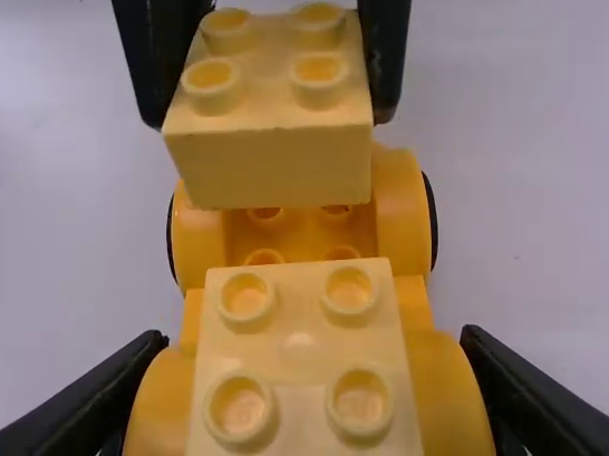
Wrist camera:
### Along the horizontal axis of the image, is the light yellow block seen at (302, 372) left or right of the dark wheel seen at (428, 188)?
Left.

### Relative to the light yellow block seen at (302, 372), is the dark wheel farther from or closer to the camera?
Farther.

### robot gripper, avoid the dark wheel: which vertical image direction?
Down.

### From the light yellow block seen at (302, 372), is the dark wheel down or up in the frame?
Up.

